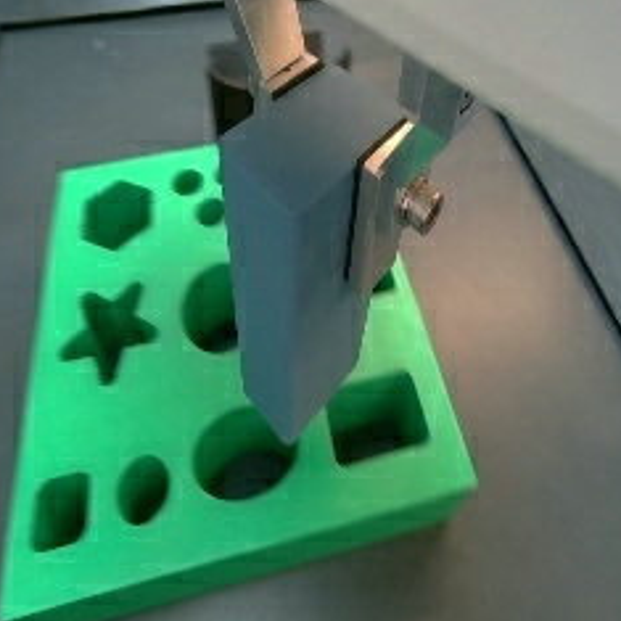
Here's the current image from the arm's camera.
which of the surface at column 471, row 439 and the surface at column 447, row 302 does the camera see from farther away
the surface at column 447, row 302
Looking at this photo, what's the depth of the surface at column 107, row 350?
around 11 inches
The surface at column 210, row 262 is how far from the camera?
around 11 inches
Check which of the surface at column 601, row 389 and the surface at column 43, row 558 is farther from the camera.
the surface at column 601, row 389
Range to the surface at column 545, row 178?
around 15 inches
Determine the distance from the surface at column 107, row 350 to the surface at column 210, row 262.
around 3 inches
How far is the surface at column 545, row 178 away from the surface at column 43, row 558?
around 17 inches
